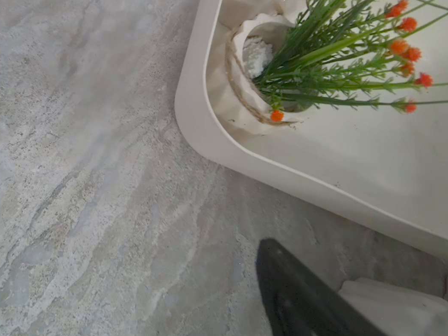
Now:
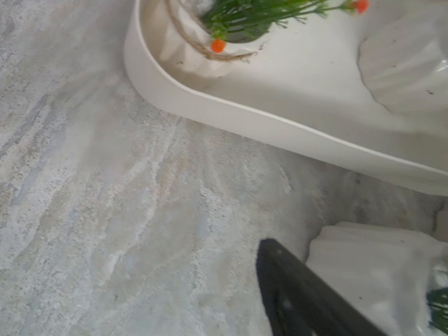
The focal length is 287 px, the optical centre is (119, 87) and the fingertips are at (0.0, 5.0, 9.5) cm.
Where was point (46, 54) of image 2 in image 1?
[104, 95]
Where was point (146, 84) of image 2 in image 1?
[196, 134]
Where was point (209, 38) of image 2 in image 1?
[268, 107]
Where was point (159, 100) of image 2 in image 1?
[207, 149]
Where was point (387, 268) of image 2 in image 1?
[410, 331]
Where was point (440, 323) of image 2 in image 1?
out of view
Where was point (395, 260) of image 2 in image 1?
[417, 324]
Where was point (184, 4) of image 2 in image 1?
[245, 73]
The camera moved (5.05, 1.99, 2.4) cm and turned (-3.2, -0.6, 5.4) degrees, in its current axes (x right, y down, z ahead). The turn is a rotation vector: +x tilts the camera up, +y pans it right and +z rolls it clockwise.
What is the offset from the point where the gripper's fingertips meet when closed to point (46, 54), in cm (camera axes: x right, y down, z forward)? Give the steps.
Same point in image 1: (104, 95)
Lens distortion: small
Corrected for the turn = (104, 95) rotated by (3.2, 0.6, -5.4) degrees = (107, 80)
Disparity in x = 107 − 46 = 61 px
Pixels from centre = 107 − 119 = -12 px
Depth = (focal length × move right − pixels from centre × move ahead) ÷ disparity = (287 × 5.05 − (-12) × 2.4) ÷ 61 = (1449.35 − (-28.8)) ÷ 61 = 1478.15 ÷ 61 = 24.2 cm
Right of the camera = (x − centre x) × depth ÷ focal length = (46 − 119) × 24.2 ÷ 287 = -6.2 cm
Down from the camera = (y − centre y) × depth ÷ focal length = (54 − 87) × 24.2 ÷ 287 = -2.8 cm
Offset = (right, down, depth) − fingertips = (-6.2, -2.8, 24.2) − (0.0, 5.0, 9.5) = (-6.2, -7.8, 14.7) cm
Between the fingers? no
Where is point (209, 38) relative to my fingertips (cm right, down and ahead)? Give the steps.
Same point in image 1: (268, 107)
Lens distortion: small
Corrected for the turn = (268, 107) rotated by (3.2, 0.6, -5.4) degrees = (272, 77)
Disparity in x = 272 − 209 = 63 px
Pixels from centre = 272 − 119 = 153 px
Depth = (focal length × move right − pixels from centre × move ahead) ÷ disparity = (287 × 5.05 − 153 × 2.4) ÷ 63 = (1449.35 − 367.2) ÷ 63 = 1082.15 ÷ 63 = 17.2 cm
Right of the camera = (x − centre x) × depth ÷ focal length = (209 − 119) × 17.2 ÷ 287 = 5.4 cm
Down from the camera = (y − centre y) × depth ÷ focal length = (38 − 87) × 17.2 ÷ 287 = -2.9 cm
Offset = (right, down, depth) − fingertips = (5.4, -2.9, 17.2) − (0.0, 5.0, 9.5) = (5.4, -7.9, 7.7) cm
Between the fingers? no
